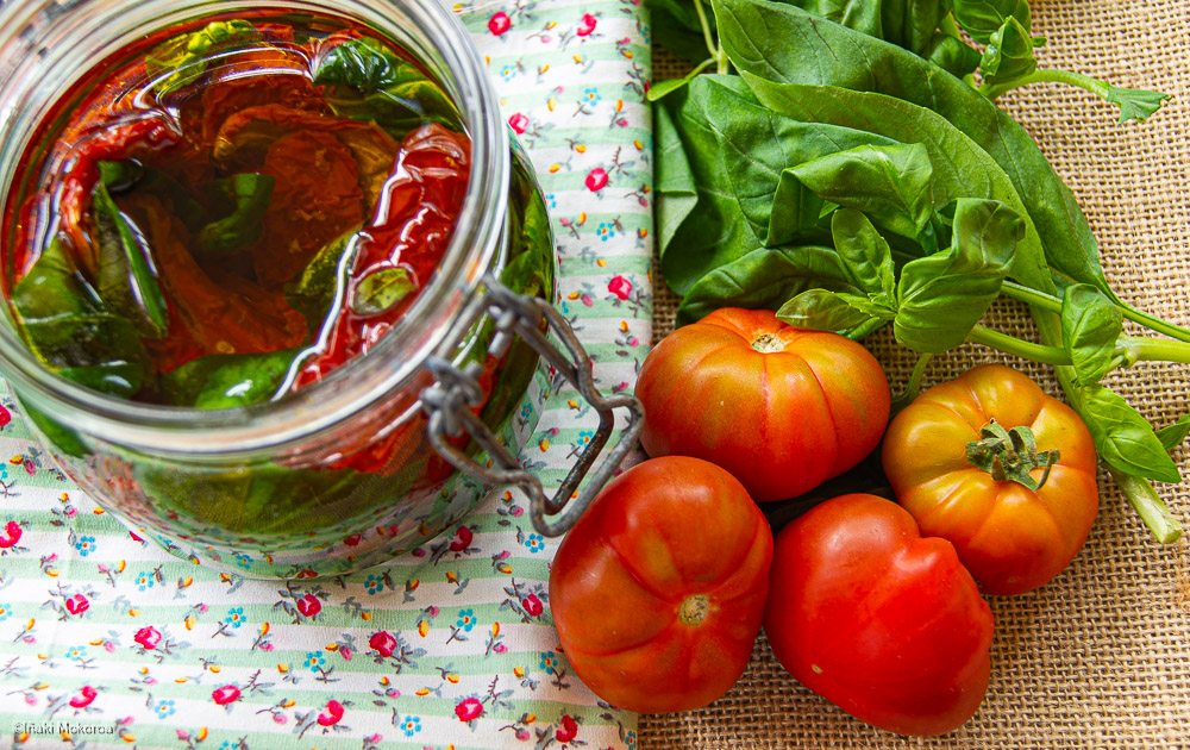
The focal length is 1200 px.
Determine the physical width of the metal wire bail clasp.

2.0 inches

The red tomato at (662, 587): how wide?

2.8 inches

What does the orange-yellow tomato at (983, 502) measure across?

2.3 inches

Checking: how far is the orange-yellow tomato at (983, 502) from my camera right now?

14.0 inches

